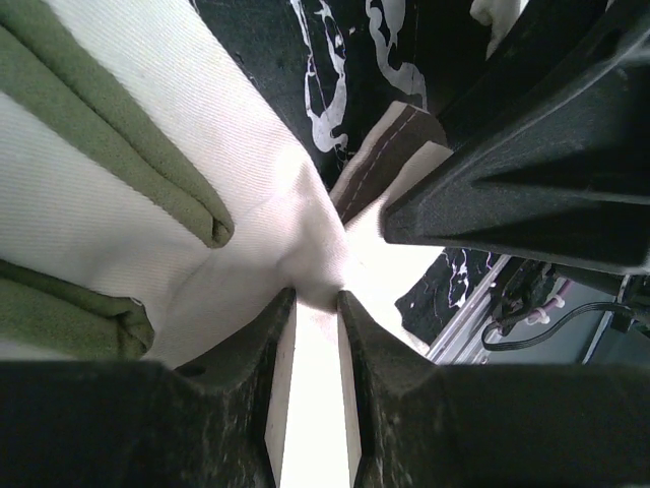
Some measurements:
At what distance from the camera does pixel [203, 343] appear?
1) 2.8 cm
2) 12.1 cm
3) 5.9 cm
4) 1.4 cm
2) 12.1 cm
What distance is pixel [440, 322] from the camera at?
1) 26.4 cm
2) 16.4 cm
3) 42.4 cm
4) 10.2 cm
1) 26.4 cm
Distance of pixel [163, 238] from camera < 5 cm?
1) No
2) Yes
1) No
